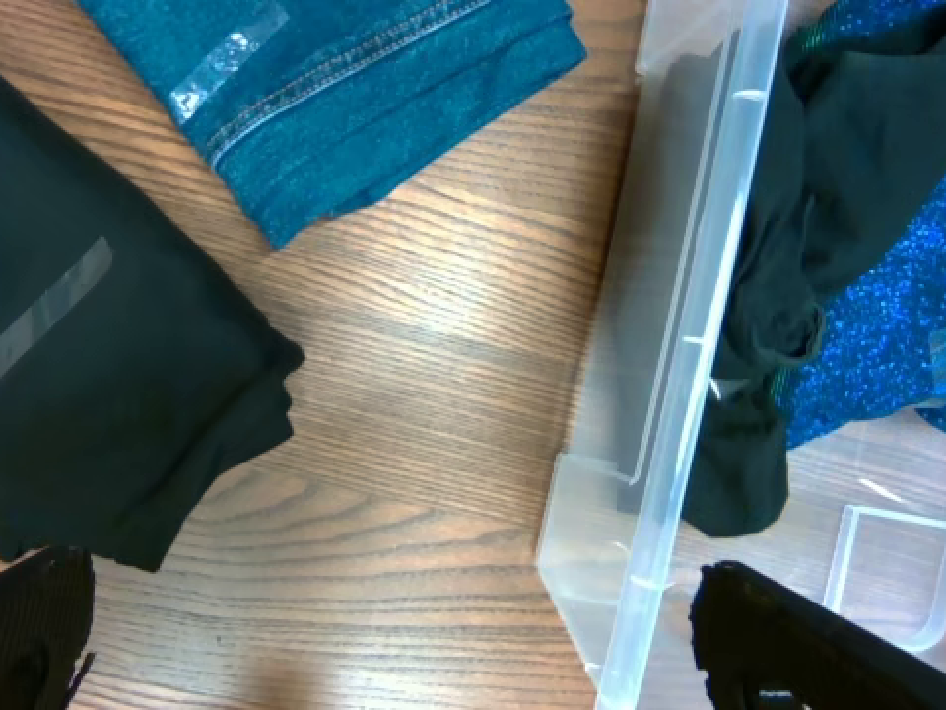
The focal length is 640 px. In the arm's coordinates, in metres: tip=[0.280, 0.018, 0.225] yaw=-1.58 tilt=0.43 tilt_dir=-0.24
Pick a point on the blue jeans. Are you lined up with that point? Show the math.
Blue jeans: at (377, 77)
Going straight down, the gripper lands at: (349, 406)
Gap right in the picture ≈ 0.011 m
Gap up in the picture ≈ 0.149 m
Picture right, in the arm's axes = (cos(yaw), sin(yaw)) = (cos(-1.58), sin(-1.58)) = (-0.009, -1.000)
Picture up, in the arm's axes = (-sin(yaw), cos(yaw)) = (1.000, -0.009)
Move = gap right × picture right + gap up × picture up = 0.011 × (-0.009, -1.000) + 0.149 × (1.000, -0.009) = (0.149, -0.012) m
Goal = tip + move = (0.280, 0.018) + (0.149, -0.012) = (0.429, 0.006) m
Distance to move = √(0.149² + (-0.012)²) = 0.149 m
Lined up (within 0.02 m)? 0.149 ≥ 0.02, so no
